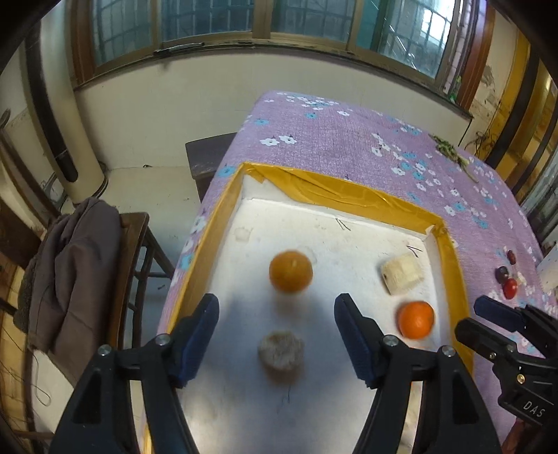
Q1. Between the dull orange fruit @ (x=290, y=271) and the shallow white tray @ (x=223, y=217), how far is it?
A1. 67 millimeters

Q2. Between the purple flowered cloth @ (x=349, y=140) and the point at (x=161, y=338), how far is it?
A2. 367 millimeters

Q3. Between the point at (x=166, y=200) and the point at (x=229, y=340), how far is it?
A3. 1319 millimeters

Q4. Between the point at (x=218, y=272) and the point at (x=158, y=258), how far is it?
A4. 637 millimeters

Q5. Between the point at (x=127, y=131) and the point at (x=341, y=348), how far is it?
A5. 1683 millimeters

Q6. I want to know how far the point at (x=127, y=131) is from the camera.
A6. 1099 millimeters

Q7. Checking: how far is the purple flowered cloth @ (x=349, y=140) from my camera right now?
A7. 320 millimeters

